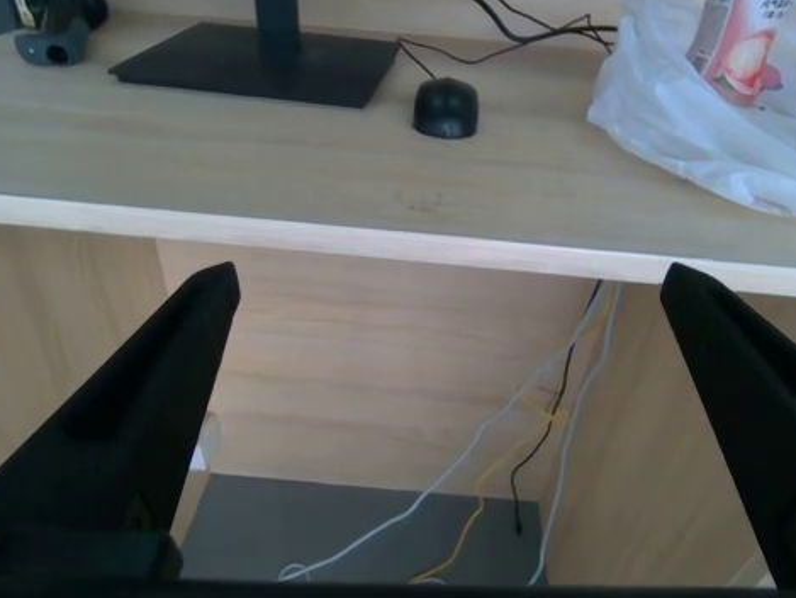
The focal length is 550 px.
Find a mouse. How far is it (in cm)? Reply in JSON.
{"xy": [445, 104], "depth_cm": 41.0}
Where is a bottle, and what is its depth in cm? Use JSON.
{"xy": [744, 11], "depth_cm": 39.4}
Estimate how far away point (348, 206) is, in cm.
31.2
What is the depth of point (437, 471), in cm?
115.6
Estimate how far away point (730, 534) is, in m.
0.53
